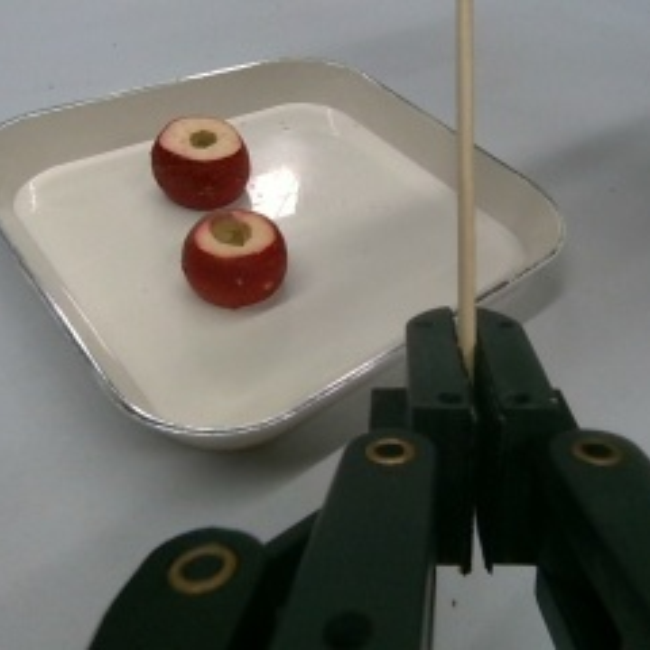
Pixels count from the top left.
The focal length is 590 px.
1. How much is the width of the red speckled fruit at [201, 158]?
2.9 cm.
2. Hey, which is nearer the camera, the shallow white tray at [212, 372] or the thin wooden skewer at [467, 255]?
The thin wooden skewer.
